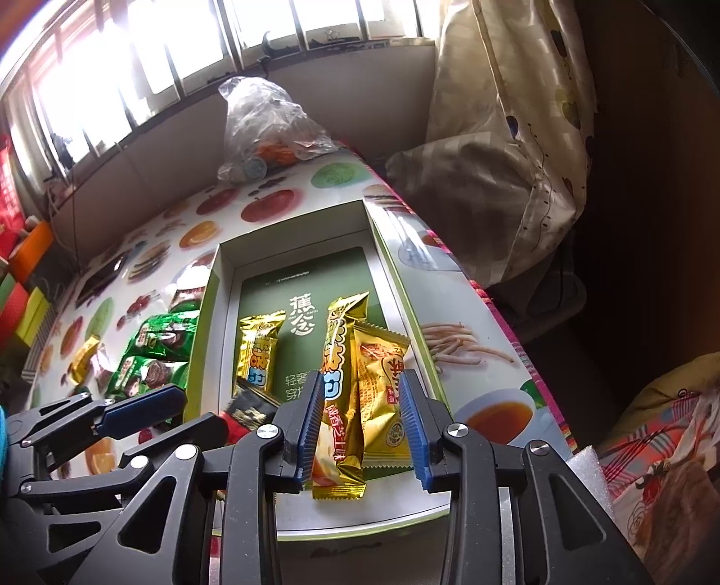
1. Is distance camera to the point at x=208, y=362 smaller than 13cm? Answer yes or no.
No.
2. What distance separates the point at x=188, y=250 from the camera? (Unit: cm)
33.2cm from the camera.
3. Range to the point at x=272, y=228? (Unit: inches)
Approximately 9.5in.
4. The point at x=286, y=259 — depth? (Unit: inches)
10.1in from the camera.
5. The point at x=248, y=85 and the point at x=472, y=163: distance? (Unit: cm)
Somewhere around 42.1cm.
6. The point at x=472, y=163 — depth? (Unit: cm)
44.2cm, roughly.
